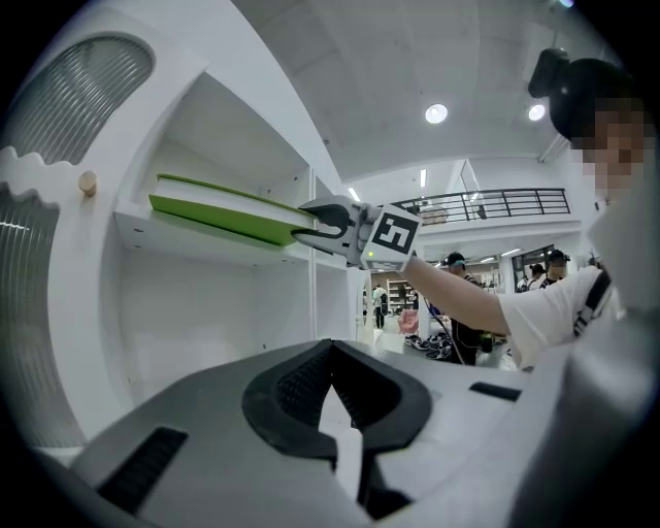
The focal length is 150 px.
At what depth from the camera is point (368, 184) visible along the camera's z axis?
4.932m

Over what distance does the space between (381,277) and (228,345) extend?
5223 mm

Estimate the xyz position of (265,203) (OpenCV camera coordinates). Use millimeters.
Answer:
(-94, -86, 208)

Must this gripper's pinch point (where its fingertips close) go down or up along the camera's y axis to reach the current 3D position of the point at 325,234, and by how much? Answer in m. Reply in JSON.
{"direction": "up", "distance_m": 0.101}

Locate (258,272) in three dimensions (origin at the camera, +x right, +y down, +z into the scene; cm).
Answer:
(-24.1, 3.2, 49.1)

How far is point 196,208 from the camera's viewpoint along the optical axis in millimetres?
149

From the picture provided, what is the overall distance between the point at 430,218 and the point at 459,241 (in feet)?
3.063

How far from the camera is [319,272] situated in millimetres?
712

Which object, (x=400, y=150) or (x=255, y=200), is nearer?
(x=255, y=200)

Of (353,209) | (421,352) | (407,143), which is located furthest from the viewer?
(407,143)

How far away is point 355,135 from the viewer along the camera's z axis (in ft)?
11.084

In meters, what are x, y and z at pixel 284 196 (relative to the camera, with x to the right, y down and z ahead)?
(-0.156, -0.225, 0.487)

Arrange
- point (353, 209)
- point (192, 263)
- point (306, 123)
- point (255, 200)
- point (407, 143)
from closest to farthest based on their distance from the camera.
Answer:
1. point (255, 200)
2. point (353, 209)
3. point (192, 263)
4. point (306, 123)
5. point (407, 143)

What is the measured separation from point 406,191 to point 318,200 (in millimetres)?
5845

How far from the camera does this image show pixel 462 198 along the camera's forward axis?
10.419 feet

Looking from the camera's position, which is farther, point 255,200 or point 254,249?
point 254,249

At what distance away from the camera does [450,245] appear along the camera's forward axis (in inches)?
132.50

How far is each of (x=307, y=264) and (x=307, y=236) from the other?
166 mm

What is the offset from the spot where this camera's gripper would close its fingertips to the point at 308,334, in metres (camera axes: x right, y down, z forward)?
(-0.066, 0.137, 0.280)

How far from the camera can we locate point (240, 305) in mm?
453

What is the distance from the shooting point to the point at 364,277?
180.1 cm

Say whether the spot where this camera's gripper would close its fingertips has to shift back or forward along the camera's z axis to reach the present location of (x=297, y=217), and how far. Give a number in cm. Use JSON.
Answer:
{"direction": "forward", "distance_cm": 13.8}

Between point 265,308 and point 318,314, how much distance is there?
290 mm

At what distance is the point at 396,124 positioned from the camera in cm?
286.2

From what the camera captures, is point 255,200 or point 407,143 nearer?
point 255,200

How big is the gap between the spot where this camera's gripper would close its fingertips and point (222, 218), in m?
0.209

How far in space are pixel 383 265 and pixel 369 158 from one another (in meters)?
4.766
